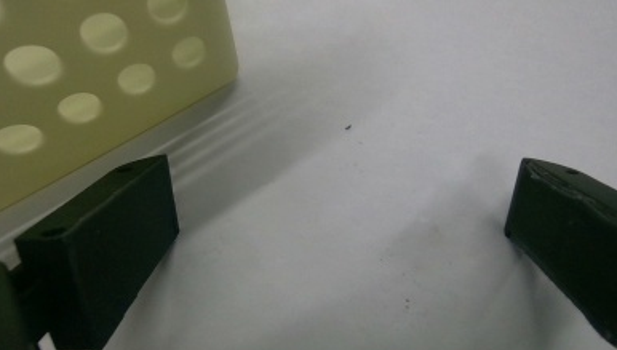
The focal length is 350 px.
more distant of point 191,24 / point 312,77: Point 312,77.
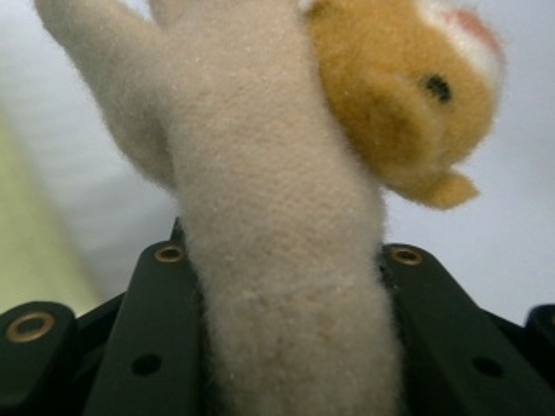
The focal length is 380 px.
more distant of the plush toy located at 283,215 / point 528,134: Point 528,134.
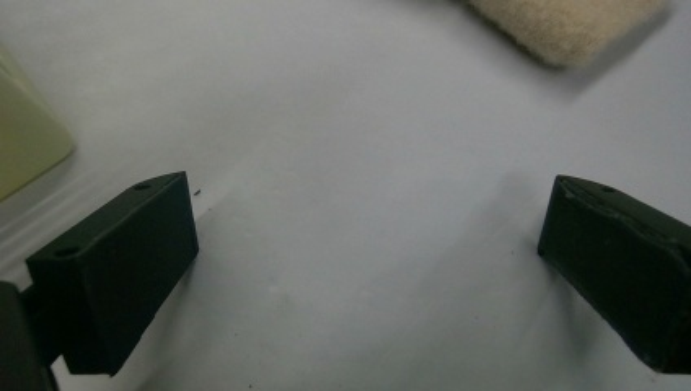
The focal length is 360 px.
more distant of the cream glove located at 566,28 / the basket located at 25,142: The cream glove.
